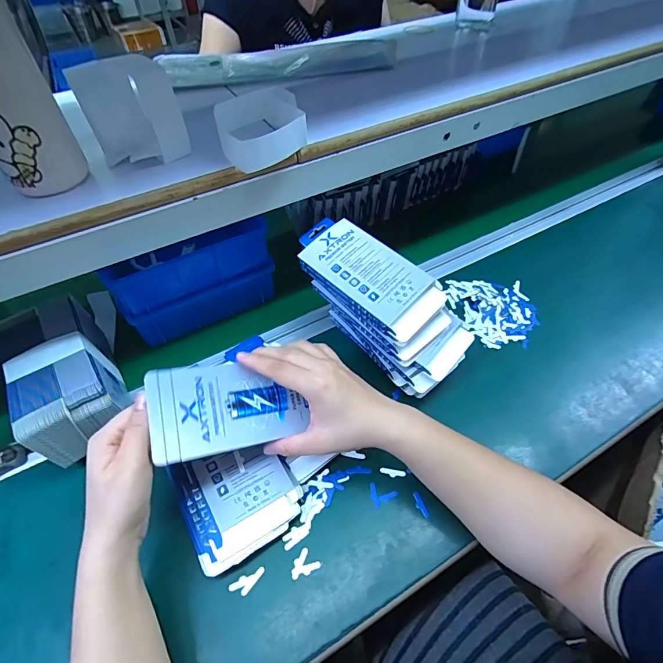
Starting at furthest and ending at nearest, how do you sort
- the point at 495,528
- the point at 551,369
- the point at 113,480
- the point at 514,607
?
the point at 551,369 > the point at 514,607 > the point at 495,528 > the point at 113,480

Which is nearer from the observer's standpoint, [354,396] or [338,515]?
[354,396]

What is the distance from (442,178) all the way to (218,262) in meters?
0.44

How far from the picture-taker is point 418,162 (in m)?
0.65

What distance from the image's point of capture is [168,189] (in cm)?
35.5

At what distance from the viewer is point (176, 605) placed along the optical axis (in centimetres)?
35.7

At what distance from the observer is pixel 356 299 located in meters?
0.42

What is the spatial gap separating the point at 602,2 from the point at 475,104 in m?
0.88

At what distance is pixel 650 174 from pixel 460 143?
22.10 inches

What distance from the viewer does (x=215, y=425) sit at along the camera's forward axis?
1.154 ft

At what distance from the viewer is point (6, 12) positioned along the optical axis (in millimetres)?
274

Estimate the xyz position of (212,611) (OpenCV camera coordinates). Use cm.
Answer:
(-10.6, 24.7, 35.2)

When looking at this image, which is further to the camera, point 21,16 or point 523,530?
point 21,16

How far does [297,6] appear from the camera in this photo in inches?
34.16

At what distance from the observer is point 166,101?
0.36 m

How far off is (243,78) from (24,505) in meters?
0.55

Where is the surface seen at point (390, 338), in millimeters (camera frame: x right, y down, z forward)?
(62, 7, 418)

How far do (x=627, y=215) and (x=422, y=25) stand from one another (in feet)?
1.56

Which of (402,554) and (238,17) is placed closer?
(402,554)

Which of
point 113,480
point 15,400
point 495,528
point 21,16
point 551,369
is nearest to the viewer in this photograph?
point 113,480

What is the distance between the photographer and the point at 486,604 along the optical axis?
443 millimetres

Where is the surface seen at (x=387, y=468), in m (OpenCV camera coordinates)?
(0.060, 0.146, 0.424)

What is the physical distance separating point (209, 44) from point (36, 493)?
0.89 metres
